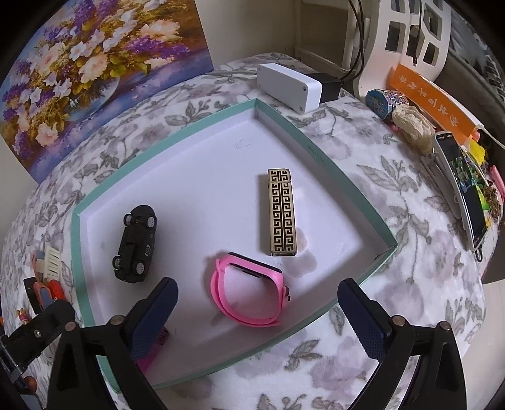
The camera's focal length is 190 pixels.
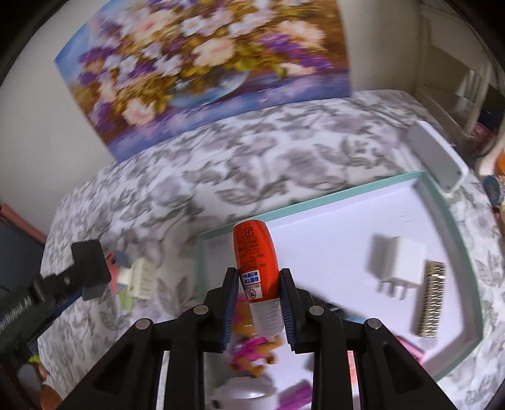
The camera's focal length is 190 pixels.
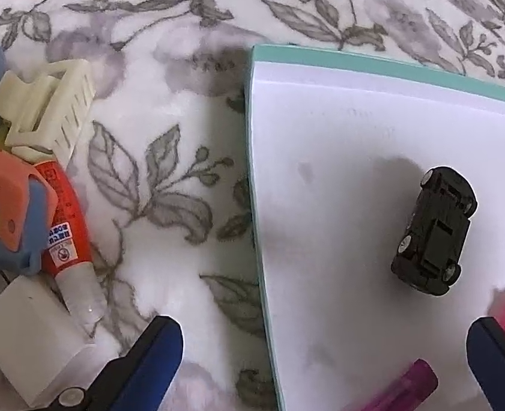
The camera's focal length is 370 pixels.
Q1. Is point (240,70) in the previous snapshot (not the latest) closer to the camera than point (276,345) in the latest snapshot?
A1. no

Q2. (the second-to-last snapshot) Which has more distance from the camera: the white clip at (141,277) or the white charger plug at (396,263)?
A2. the white clip

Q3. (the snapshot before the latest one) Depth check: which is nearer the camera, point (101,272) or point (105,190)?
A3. point (101,272)

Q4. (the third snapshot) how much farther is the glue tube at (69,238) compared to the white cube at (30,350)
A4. 25 mm

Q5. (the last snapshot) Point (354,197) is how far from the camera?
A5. 197 mm

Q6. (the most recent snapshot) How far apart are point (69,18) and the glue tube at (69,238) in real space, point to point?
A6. 154 mm

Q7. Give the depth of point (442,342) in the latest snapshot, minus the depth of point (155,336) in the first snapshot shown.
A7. 104 mm

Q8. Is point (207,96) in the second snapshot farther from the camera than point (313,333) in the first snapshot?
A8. yes

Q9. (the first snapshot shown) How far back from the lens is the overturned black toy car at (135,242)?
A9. 149 mm

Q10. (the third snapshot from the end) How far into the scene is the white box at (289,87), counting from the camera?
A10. 217 mm

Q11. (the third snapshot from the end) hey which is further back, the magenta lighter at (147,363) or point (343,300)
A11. the magenta lighter at (147,363)

